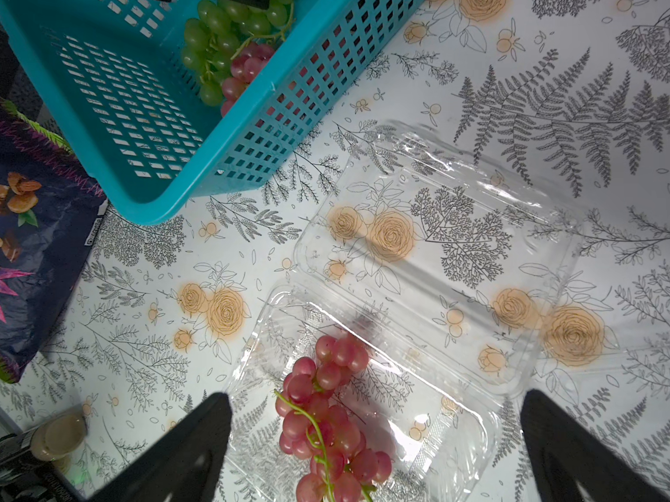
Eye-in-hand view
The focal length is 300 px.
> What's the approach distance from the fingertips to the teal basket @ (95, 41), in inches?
10 in in the pointing direction.
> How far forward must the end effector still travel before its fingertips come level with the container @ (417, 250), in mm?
The container @ (417, 250) is 151 mm ahead.
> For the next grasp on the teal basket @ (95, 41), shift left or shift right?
Left!
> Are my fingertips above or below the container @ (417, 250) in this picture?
In the picture, the fingertips are below the container @ (417, 250).
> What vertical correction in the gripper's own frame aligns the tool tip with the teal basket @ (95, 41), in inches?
The TCP, moving up or down in the gripper frame to center on the teal basket @ (95, 41), needs to go 5 in up.
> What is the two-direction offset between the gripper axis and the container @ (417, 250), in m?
In the tool frame, pointing the fingers straight at the container @ (417, 250) calls for a shift of 0.04 m right and 0.03 m down.
